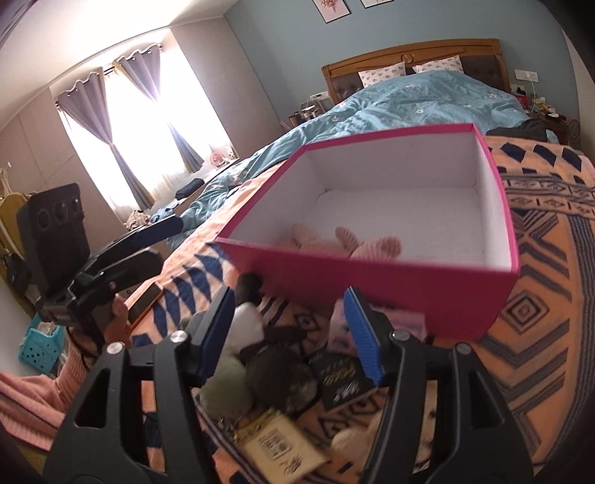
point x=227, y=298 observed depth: 10.6 cm
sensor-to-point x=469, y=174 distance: 25.0 cm
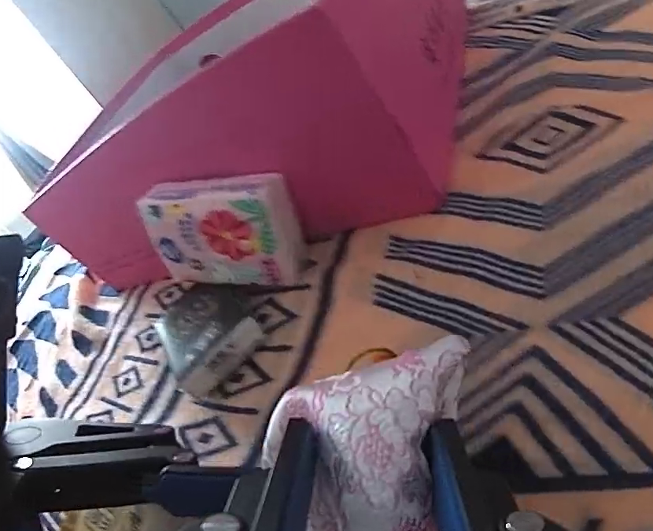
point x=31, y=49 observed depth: 212.2 cm
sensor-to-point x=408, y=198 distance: 21.5 cm
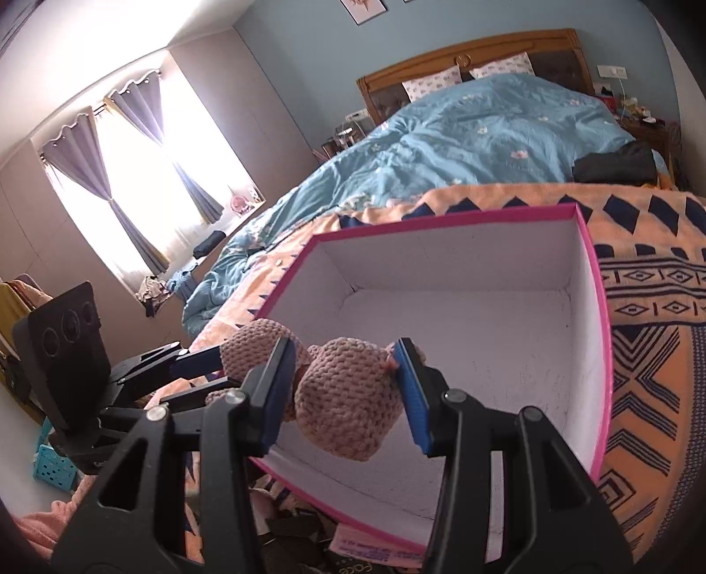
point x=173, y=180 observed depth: 201.8 cm
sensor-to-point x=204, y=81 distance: 178.1 cm
